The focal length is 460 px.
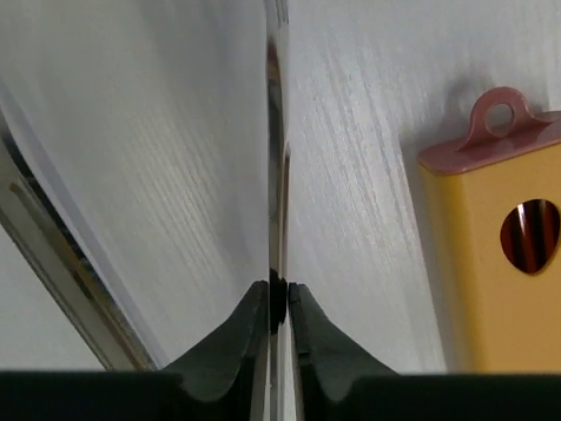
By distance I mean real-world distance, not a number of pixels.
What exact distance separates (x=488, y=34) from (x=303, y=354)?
122 millimetres

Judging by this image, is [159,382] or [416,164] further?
[416,164]

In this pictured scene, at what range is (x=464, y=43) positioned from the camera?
0.150 m

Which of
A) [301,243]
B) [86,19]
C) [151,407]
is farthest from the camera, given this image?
[301,243]

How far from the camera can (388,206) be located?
0.167 m

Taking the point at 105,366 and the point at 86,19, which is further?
the point at 105,366

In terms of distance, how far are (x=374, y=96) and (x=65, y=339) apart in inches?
5.85

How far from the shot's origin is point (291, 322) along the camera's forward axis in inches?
4.32

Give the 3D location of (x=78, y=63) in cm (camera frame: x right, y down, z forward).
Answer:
(-6.4, -4.6, 14.7)

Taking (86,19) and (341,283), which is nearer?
(86,19)

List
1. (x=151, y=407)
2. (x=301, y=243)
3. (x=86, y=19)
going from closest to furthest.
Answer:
(x=151, y=407) < (x=86, y=19) < (x=301, y=243)

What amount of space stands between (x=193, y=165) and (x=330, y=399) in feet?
0.419

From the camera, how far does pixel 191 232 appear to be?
0.167 meters

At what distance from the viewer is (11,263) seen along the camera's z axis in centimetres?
16.8

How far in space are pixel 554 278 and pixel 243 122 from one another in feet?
0.382

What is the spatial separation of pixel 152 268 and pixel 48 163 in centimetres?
5.1

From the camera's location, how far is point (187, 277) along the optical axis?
17.3cm

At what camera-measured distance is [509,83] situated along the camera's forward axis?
0.155 meters

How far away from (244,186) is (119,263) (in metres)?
0.055

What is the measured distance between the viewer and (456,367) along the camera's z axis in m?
0.191

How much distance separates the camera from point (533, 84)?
0.155 m

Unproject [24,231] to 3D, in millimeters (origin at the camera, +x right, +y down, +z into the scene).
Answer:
(-92, 8, 164)

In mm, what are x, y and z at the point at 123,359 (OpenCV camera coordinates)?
(-64, 61, 185)
